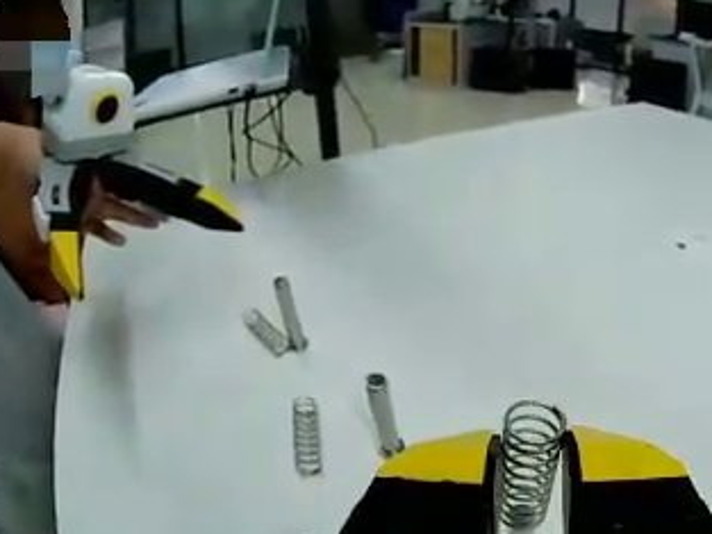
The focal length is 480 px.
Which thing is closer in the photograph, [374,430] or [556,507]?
[556,507]

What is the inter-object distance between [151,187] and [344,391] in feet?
0.726

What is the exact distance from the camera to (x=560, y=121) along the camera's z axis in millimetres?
877

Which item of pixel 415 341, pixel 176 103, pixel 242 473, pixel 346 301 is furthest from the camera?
pixel 176 103

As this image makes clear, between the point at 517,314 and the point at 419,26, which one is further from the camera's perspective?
the point at 419,26

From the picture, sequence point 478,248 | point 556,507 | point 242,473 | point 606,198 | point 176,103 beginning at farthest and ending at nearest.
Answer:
1. point 176,103
2. point 606,198
3. point 478,248
4. point 242,473
5. point 556,507

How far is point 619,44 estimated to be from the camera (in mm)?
4515

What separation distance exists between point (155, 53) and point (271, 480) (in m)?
5.872

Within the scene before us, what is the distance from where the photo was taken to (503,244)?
463mm

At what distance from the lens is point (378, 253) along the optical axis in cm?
47.8

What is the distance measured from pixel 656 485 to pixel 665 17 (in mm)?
5875

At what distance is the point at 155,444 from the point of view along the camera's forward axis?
29.2 centimetres

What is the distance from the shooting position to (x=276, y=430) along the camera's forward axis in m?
0.296

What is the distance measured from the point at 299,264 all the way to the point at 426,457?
1.276 feet

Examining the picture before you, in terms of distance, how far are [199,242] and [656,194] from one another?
1.882 ft

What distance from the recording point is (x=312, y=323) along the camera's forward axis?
0.390m

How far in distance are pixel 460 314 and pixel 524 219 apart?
0.620 ft

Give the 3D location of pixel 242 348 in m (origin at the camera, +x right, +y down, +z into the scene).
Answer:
(-0.092, 0.064, 0.372)

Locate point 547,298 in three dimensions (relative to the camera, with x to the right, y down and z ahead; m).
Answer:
(0.155, 0.028, 0.374)

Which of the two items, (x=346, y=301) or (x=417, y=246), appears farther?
(x=417, y=246)

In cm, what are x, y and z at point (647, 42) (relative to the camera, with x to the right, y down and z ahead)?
(297.6, -244.0, 403.6)

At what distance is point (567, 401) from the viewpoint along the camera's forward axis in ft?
0.905

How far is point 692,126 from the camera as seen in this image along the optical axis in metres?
0.816
